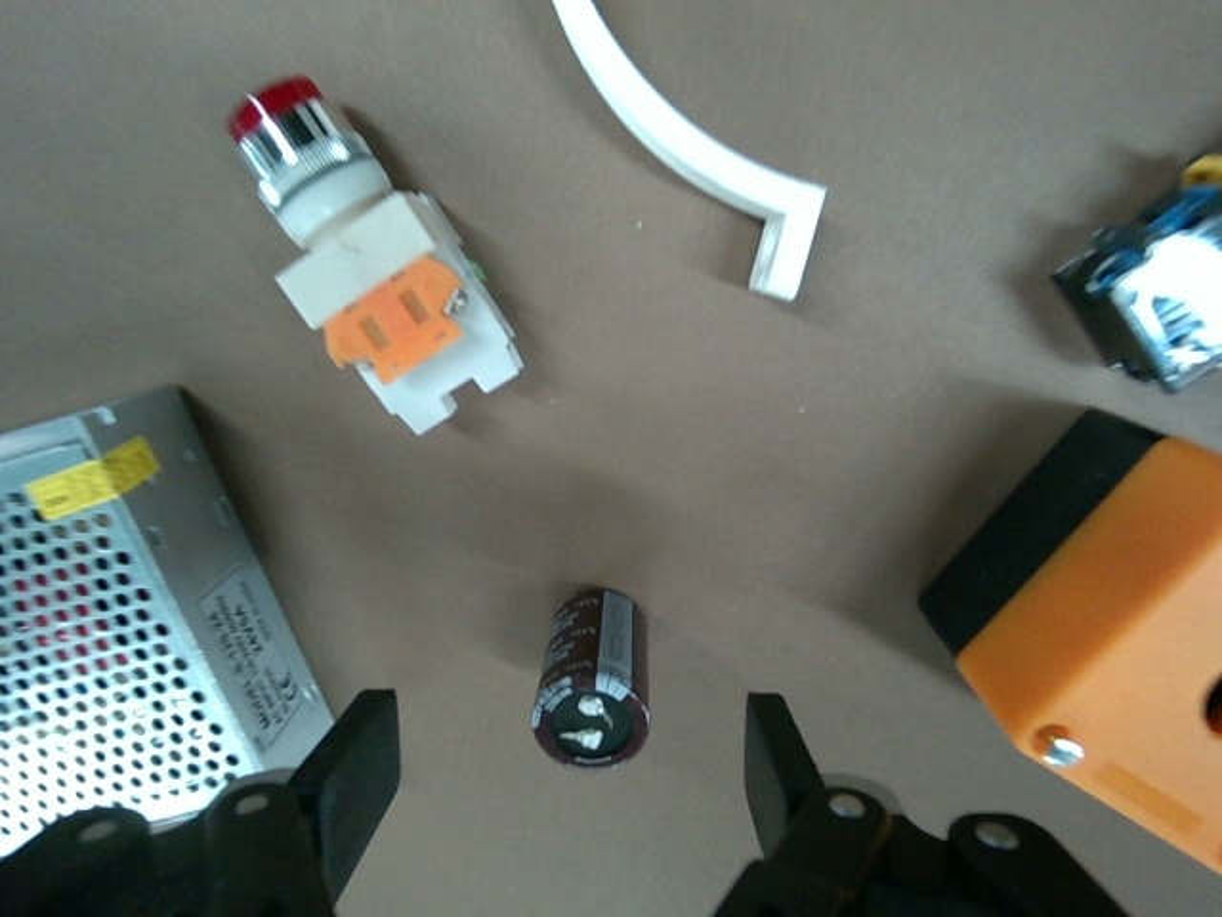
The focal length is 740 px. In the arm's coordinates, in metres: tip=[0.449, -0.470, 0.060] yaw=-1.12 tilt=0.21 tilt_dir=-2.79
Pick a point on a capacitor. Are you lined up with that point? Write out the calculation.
Capacitor: pixel (592, 677)
Where the gripper would land: (576, 700)
Gap right in the picture: about 0.004 m
Gap up in the picture: about 0.005 m
Picture right, in the arm's axes = (cos(yaw), sin(yaw)) = (cos(-1.12), sin(-1.12)) = (0.436, -0.900)
Picture up, in the arm's axes = (-sin(yaw), cos(yaw)) = (0.900, 0.436)
Move = gap right * picture right + gap up * picture up = 0.004 * (0.436, -0.900) + 0.005 * (0.900, 0.436) = (0.006, -0.001) m
New position = tip + move = (0.449, -0.470) + (0.006, -0.001) = (0.455, -0.471) m
Length of the move = sqrt(0.006^2 + (-0.001)^2) = 0.006 m
Lined up (within 0.02 m)? 0.006 < 0.02, so yes
